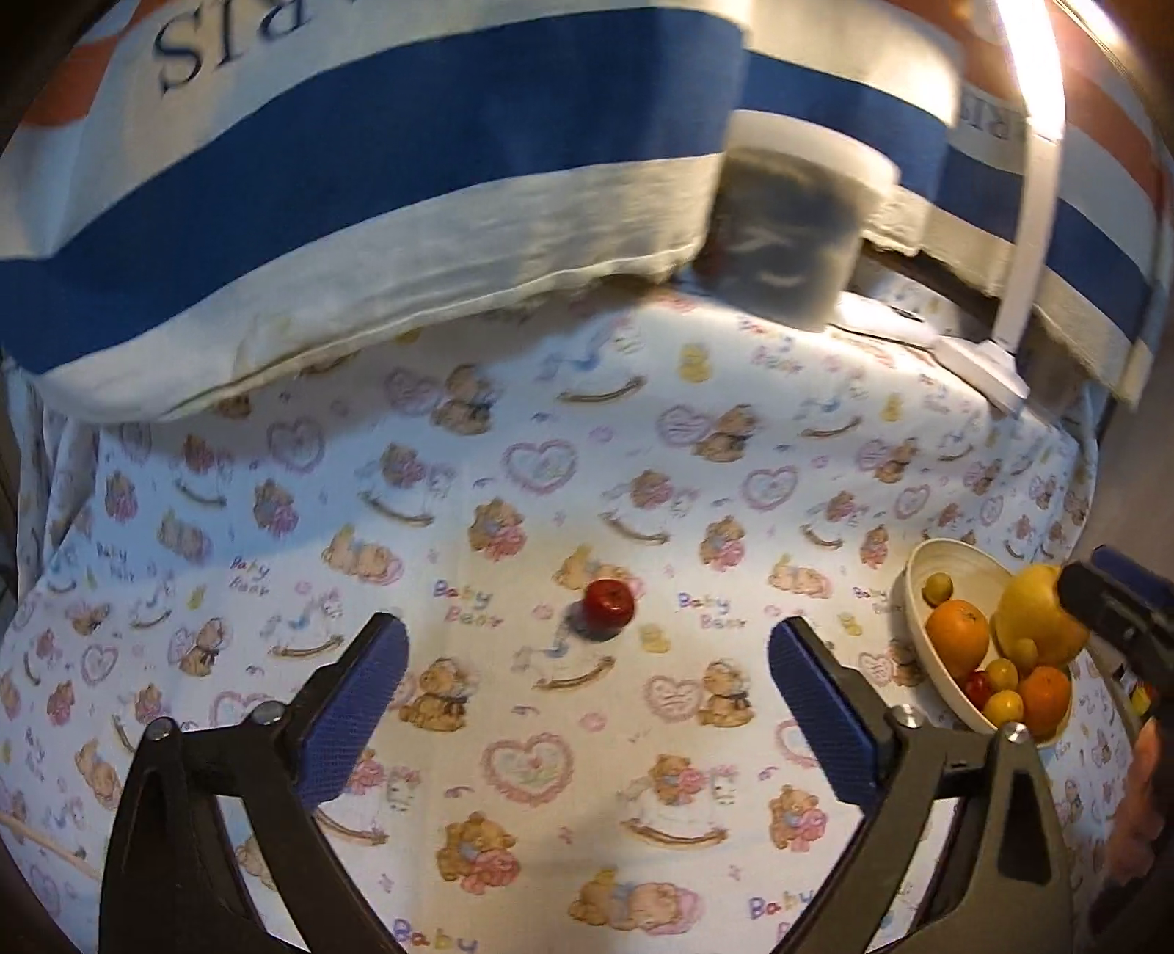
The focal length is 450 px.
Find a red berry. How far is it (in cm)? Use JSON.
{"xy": [609, 607], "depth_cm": 20.8}
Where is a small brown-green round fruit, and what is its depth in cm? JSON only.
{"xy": [939, 588], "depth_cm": 24.1}
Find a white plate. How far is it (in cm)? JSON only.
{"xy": [968, 564], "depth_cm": 27.3}
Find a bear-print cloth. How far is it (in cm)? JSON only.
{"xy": [548, 789], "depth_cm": 14.9}
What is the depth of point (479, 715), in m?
0.171
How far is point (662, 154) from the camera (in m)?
0.123
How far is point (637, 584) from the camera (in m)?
0.245
